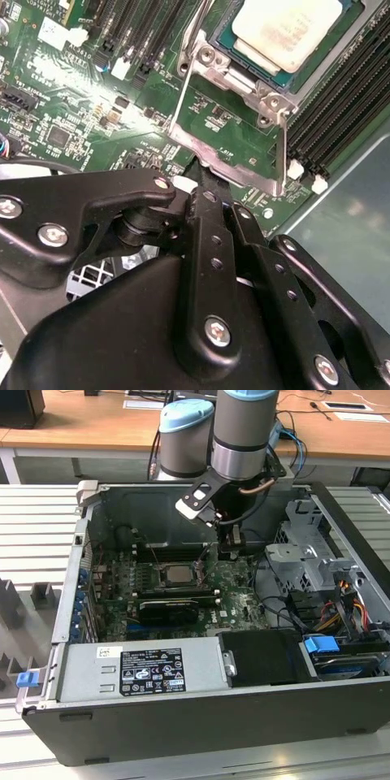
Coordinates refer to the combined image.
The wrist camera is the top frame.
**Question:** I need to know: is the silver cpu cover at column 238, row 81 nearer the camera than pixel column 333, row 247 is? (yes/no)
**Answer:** Yes

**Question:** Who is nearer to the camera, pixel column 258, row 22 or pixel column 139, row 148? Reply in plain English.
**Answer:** Pretty sure it's pixel column 258, row 22.

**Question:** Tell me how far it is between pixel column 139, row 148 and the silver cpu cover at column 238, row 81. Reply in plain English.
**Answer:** They're about 0.07 metres apart.

